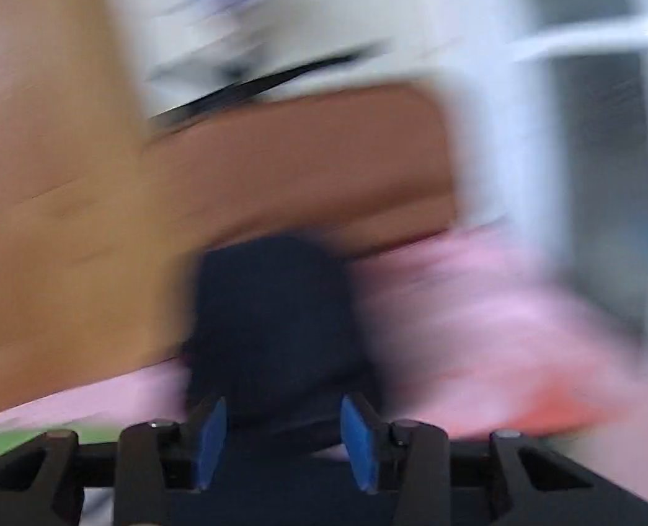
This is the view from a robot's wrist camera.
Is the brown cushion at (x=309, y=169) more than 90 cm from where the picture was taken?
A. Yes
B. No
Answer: B
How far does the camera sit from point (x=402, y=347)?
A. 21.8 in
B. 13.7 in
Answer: B
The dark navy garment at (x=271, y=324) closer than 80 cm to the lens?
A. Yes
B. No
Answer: A
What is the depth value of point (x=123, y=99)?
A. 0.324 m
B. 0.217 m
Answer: A
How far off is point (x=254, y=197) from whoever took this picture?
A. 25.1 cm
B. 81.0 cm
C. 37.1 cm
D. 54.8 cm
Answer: C
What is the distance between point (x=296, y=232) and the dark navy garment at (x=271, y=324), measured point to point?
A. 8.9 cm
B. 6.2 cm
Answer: A
